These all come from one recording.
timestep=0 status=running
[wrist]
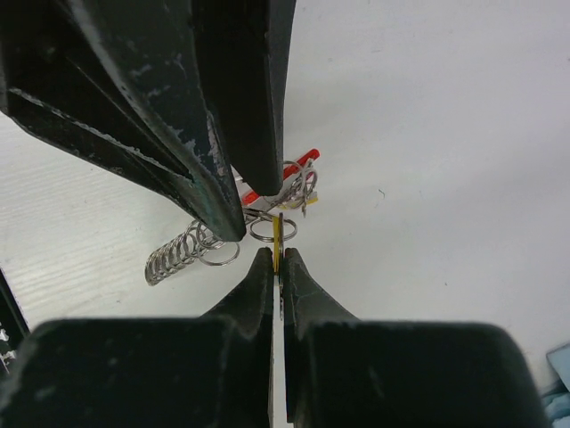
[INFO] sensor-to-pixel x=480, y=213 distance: 35.4 cm
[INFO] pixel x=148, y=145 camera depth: 9.6 cm
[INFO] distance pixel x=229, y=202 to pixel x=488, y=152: 32.9 cm
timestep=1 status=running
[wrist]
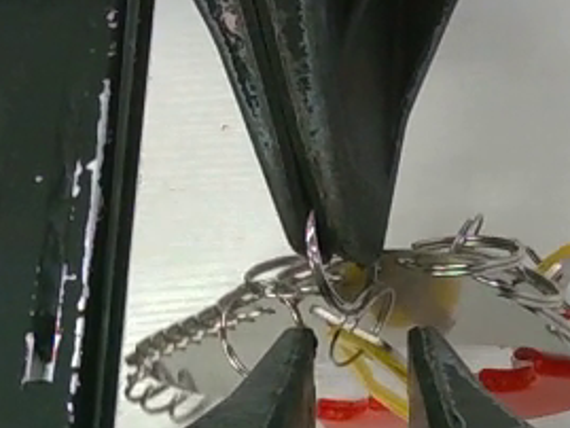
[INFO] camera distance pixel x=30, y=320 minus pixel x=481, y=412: 20.8 cm
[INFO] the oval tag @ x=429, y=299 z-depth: 16.2 cm
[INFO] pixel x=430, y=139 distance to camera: 30.4 cm
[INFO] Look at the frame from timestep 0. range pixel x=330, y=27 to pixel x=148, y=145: 24.0 cm
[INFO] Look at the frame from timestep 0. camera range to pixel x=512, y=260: 37.7 cm
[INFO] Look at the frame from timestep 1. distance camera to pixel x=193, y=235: 30.9 cm
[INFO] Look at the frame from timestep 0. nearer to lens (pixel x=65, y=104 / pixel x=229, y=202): pixel x=65, y=104
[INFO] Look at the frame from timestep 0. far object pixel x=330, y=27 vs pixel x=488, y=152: pixel x=488, y=152
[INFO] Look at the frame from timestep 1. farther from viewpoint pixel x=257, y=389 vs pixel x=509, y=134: pixel x=509, y=134
